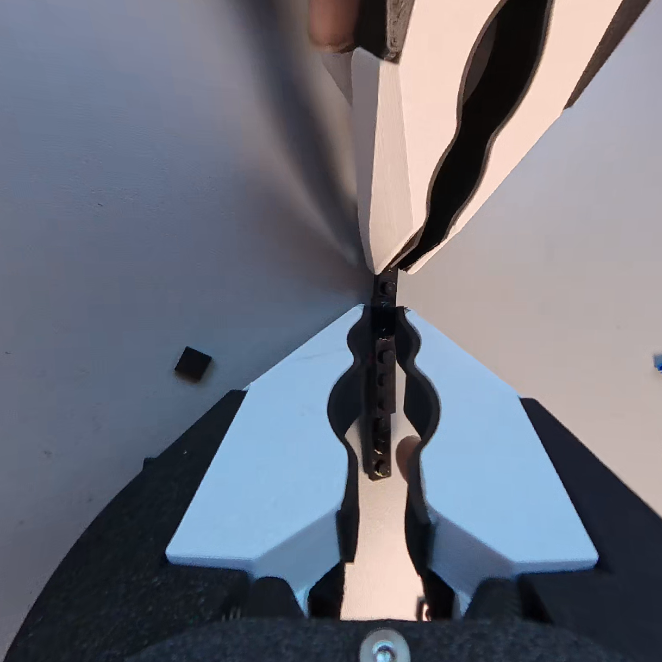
Input: From this vantage point, how far off is the spot at pixel (159, 538) (meters)?
Output: 0.069 m
Input: Say whether the spot at pixel (482, 99) sits closer to the lens than the spot at pixel (208, 181) does. Reply YES or NO.
Output: YES
Input: Is it the spot at pixel (647, 331) or the spot at pixel (44, 430) that's closer to the camera?
Output: the spot at pixel (44, 430)
Input: Estimate the distance that separates the spot at pixel (482, 99) and the spot at pixel (647, 331). Use meters.
Output: 0.145 m
Input: I'm wondering how far the spot at pixel (159, 538) is from the spot at pixel (231, 292). Use meters.
Output: 0.088 m
Input: Say whether the spot at pixel (462, 322) is located less than 0.09 m from the camera that shot this. Reply YES or NO.
Output: NO
